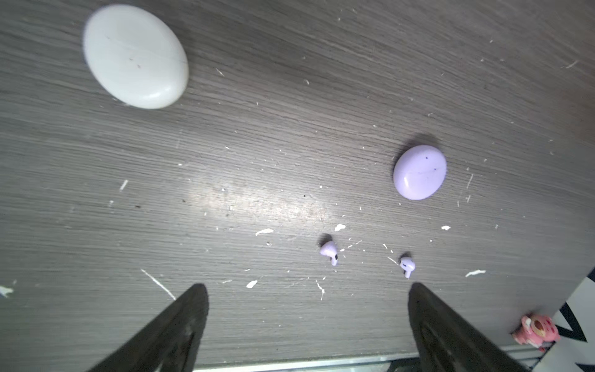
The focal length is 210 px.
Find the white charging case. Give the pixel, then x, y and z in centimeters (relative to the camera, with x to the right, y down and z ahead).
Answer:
[135,56], at (-9.4, -6.3, 11.5)

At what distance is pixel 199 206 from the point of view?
0.567 feet

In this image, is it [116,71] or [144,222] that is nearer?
[116,71]

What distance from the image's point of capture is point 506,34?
178 millimetres

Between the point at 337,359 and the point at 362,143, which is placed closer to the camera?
the point at 362,143

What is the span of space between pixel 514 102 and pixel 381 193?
154 millimetres

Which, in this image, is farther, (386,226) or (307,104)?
(386,226)

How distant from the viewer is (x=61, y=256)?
0.535 ft

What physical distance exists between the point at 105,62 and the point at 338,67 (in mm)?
143

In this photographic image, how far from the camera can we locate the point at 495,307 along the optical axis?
0.339 meters

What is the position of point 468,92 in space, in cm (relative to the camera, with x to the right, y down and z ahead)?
(14.9, -7.3, 18.9)

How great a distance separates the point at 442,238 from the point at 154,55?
314 mm

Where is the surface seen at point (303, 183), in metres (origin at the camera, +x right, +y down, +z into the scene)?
(-0.001, 0.005, 0.186)

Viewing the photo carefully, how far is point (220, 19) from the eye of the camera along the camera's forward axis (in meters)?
0.132

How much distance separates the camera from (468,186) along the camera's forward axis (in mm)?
231

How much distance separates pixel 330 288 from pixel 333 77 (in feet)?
0.685

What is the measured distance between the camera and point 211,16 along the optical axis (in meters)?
0.131

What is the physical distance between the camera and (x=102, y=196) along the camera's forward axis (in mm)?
154
